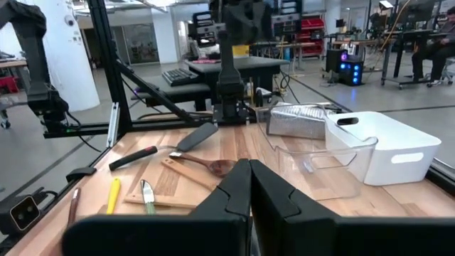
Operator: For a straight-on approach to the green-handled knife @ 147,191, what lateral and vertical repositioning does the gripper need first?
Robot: Adjust 0.171 metres to the left and 0.220 metres down.
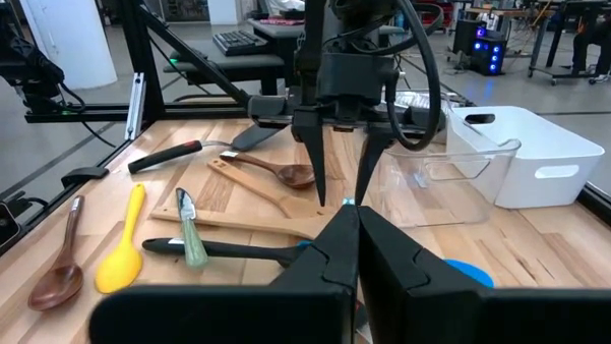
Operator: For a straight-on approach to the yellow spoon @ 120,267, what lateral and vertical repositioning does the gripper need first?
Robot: Adjust 0.227 metres to the left and 0.168 metres down.
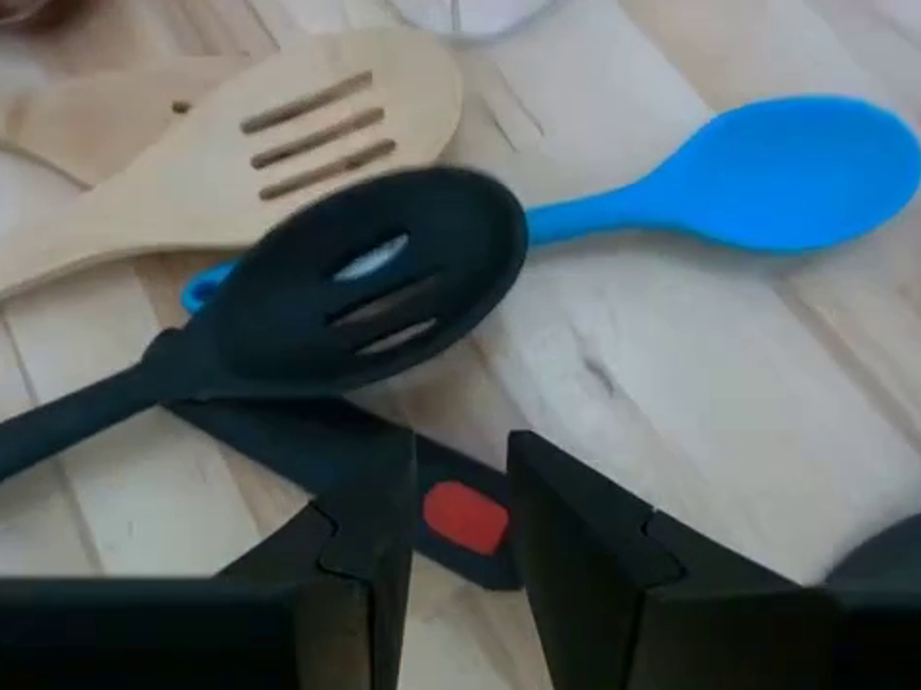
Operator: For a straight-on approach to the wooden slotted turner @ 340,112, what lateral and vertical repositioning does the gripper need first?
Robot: Adjust 0.030 metres to the left and 0.056 metres up.
